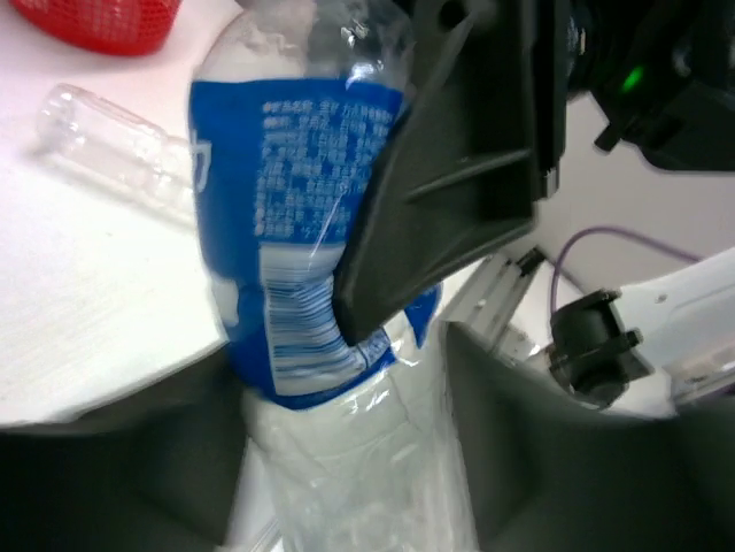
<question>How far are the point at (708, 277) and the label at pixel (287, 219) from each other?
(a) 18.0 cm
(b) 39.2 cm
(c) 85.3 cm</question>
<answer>(b) 39.2 cm</answer>
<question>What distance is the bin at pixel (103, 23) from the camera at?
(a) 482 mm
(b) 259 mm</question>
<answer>(a) 482 mm</answer>
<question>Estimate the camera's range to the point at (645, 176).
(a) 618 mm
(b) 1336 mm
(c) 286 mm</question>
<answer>(a) 618 mm</answer>
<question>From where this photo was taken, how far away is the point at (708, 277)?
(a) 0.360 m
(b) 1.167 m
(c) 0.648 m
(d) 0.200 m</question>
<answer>(a) 0.360 m</answer>
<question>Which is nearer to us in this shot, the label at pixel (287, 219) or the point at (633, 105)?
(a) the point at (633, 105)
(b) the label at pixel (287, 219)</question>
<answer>(b) the label at pixel (287, 219)</answer>
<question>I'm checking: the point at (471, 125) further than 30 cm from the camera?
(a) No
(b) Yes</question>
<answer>(a) No</answer>
